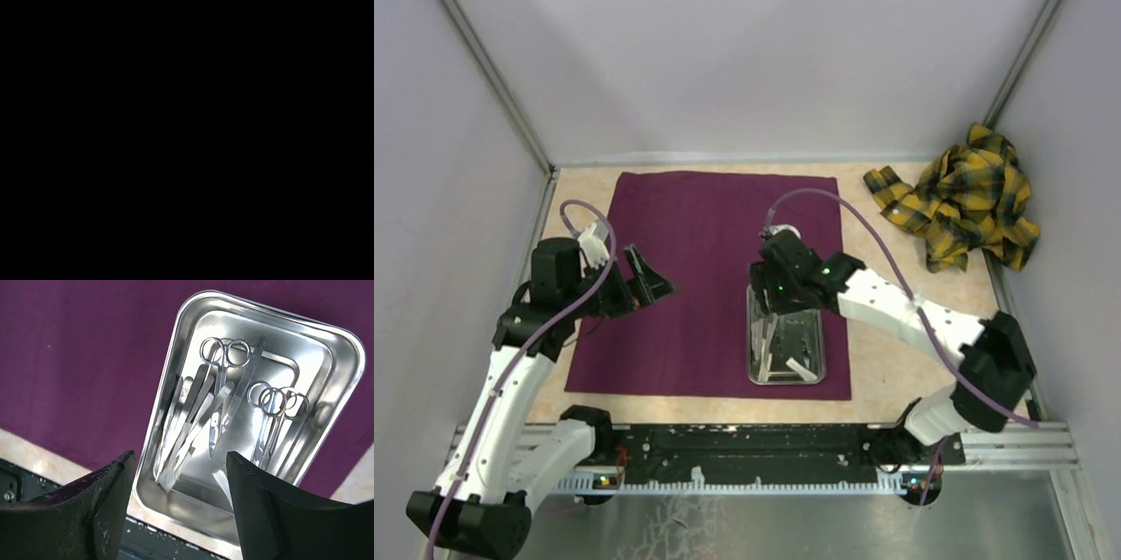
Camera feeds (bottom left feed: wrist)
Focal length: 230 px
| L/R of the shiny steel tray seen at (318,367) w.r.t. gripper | right |
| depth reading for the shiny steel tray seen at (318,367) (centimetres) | 22.4 |
